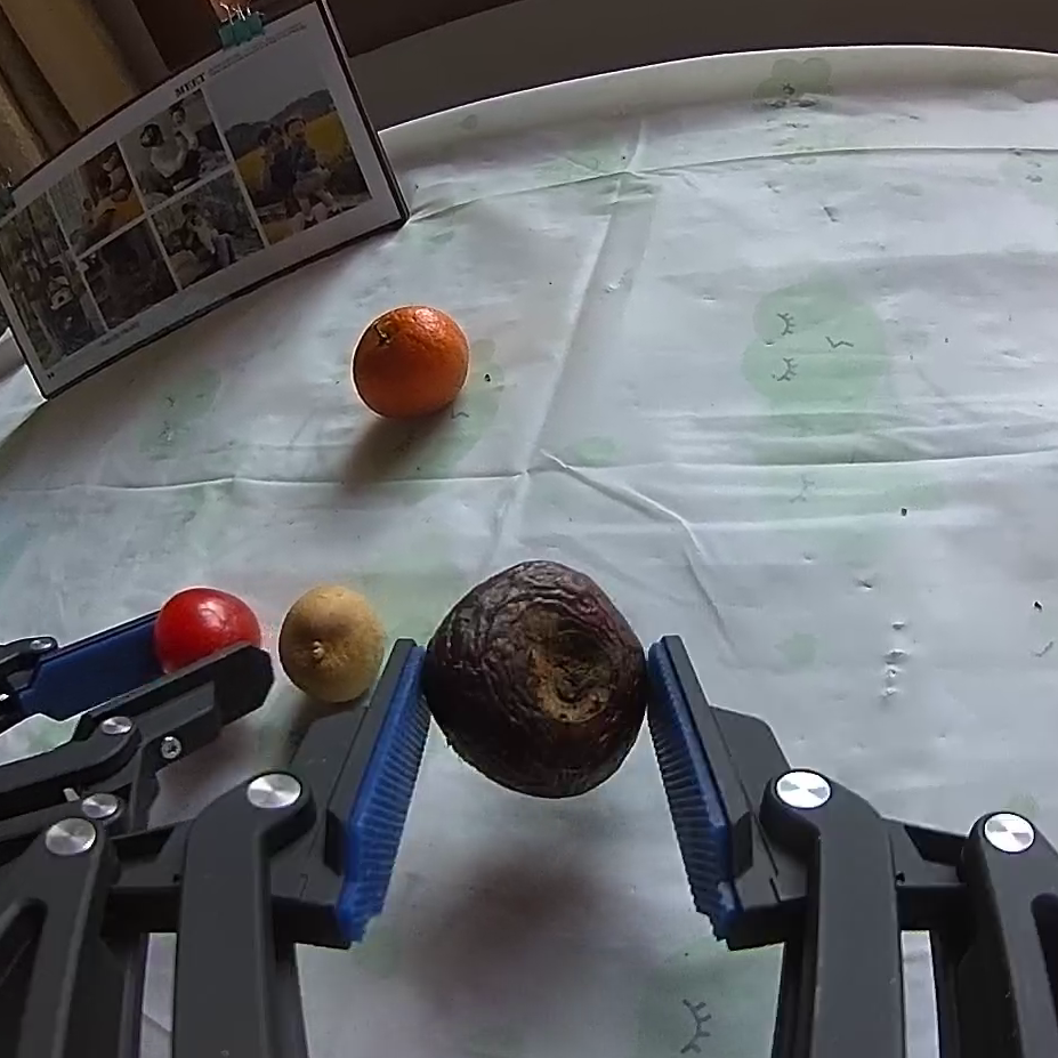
Q1. If a person carried the red tomato near (199, 619) to the dark wrinkled fruit near (534, 670), would they be moving it farther from the camera or closer to the camera?
A1. Closer.

Q2. Is the width of the dark wrinkled fruit near (534, 670) smaller than 1 cm?
A2. No.

Q3. Seen from the wrist camera, is moving the small yellow-brown fruit near (331, 639) toward the dark wrinkled fruit near (534, 670) a move to the right or to the left?
A3. Right.

Q4. For the red tomato near (199, 619) to end up horizontally centred in the image, which way sideways does it need to move?
A4. Right.

